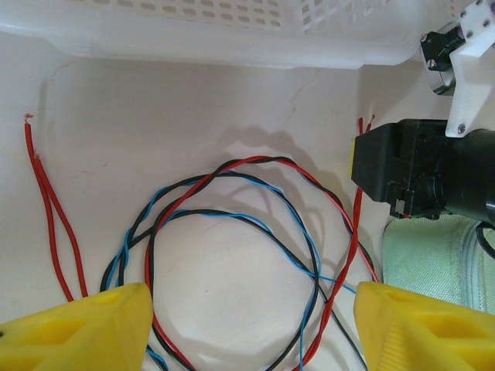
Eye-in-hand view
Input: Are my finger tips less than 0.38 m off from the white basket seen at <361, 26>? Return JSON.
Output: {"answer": true}
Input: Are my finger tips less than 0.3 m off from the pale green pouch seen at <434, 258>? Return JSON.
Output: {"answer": true}
